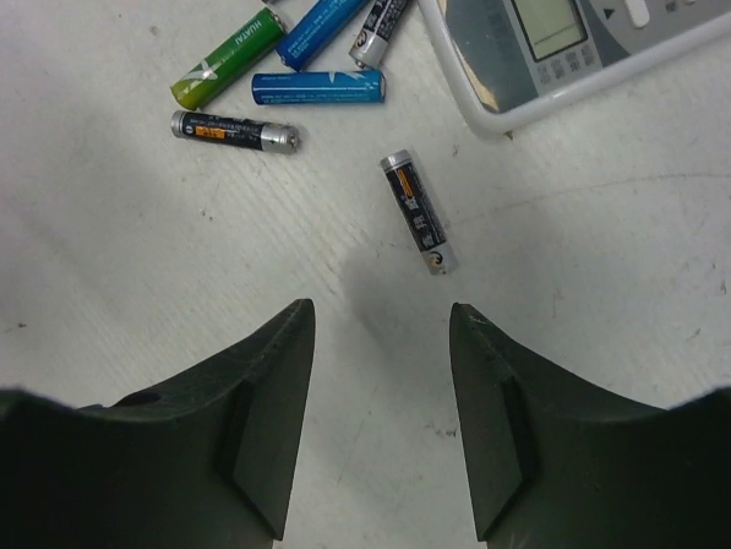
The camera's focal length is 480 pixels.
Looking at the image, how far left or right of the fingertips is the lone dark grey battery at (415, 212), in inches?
I'd say 0.5 inches right.
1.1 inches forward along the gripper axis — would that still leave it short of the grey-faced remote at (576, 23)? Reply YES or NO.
YES
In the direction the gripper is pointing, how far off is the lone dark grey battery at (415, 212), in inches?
About 1.2 inches along the axis.
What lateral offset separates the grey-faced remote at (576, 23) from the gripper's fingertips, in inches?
Roughly 2.2 inches right.
